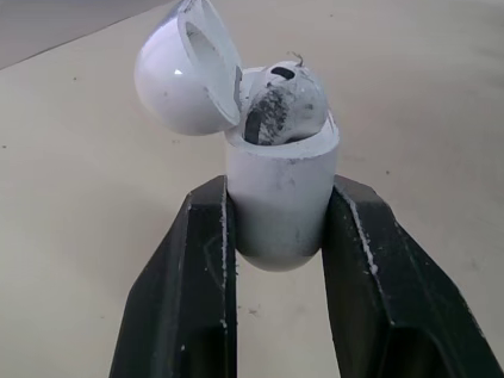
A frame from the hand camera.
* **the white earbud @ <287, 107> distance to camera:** 8cm.
